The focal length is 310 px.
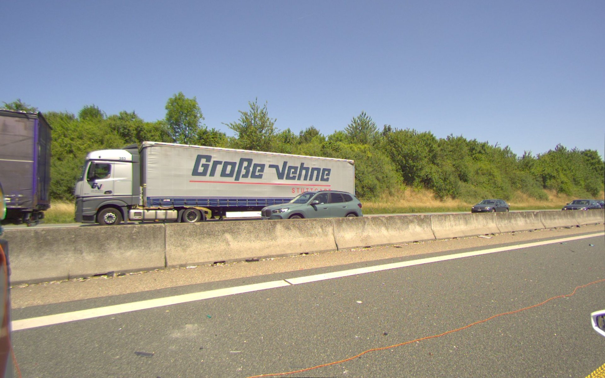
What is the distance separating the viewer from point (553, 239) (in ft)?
33.0

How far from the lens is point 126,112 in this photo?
28.4 metres

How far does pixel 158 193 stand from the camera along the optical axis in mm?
15639

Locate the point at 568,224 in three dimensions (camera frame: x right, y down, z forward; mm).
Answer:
(12941, 1577, 15235)

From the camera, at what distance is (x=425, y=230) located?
9976 millimetres

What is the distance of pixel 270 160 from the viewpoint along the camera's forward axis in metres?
19.0

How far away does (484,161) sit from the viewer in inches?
2398

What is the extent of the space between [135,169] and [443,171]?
1773 inches

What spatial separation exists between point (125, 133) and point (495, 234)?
28.7 m

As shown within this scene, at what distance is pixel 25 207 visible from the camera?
996 centimetres

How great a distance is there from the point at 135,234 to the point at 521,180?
73.6 m

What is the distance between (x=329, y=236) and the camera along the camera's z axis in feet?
25.9

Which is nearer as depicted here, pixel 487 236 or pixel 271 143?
pixel 487 236

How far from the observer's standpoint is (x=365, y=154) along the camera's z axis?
139 feet

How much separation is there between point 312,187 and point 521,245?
43.6 feet

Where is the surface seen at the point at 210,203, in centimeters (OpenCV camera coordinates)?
(-519, 64, 1697)

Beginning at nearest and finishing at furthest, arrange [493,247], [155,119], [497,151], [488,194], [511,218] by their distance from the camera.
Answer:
[493,247] → [511,218] → [155,119] → [488,194] → [497,151]

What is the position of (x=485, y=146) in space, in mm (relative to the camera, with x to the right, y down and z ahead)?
(42900, -10372, 73788)

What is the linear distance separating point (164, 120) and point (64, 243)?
26.5 metres

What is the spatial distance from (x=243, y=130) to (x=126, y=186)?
21070mm

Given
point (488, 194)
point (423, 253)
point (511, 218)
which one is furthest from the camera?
point (488, 194)

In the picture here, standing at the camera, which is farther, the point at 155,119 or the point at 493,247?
the point at 155,119

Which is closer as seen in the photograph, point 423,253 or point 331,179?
point 423,253
